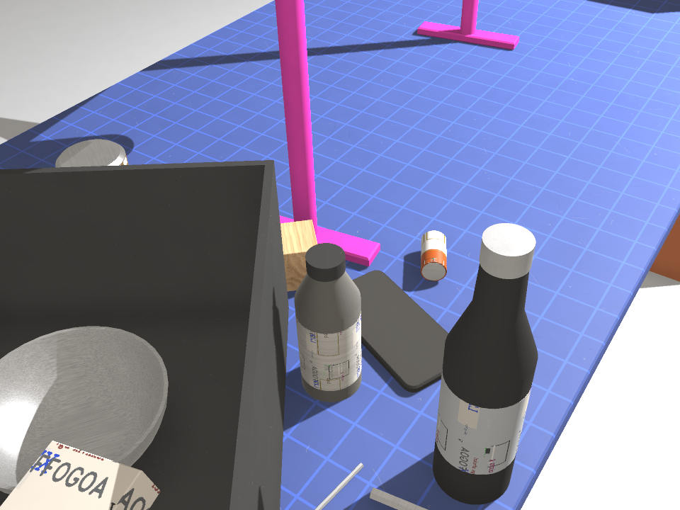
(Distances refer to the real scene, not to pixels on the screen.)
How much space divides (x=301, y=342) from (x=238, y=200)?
132mm

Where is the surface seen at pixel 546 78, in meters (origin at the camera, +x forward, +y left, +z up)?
(1.048, -0.301, 0.256)

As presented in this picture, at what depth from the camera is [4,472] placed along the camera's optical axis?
21.31 inches

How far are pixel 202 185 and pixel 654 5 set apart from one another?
3.262ft

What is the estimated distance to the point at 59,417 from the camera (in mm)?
598

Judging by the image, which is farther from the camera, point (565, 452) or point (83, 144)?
point (565, 452)

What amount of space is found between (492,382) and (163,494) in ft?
0.887

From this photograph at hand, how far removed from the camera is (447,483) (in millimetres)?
535

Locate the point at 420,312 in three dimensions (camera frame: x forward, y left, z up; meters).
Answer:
(0.680, -0.076, -0.054)

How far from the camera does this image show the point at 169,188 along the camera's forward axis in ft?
1.964

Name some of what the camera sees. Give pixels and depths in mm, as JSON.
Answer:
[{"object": "bowl", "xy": [79, 397], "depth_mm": 611}, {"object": "battery", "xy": [433, 256], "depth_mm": 714}]

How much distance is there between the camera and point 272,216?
56.0 cm

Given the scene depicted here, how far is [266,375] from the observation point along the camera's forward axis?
47.9 centimetres

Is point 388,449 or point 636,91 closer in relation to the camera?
point 388,449

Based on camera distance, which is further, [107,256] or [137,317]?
[137,317]

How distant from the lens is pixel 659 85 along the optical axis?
102.4 centimetres

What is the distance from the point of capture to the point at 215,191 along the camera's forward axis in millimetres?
602

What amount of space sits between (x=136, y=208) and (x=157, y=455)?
8.04 inches
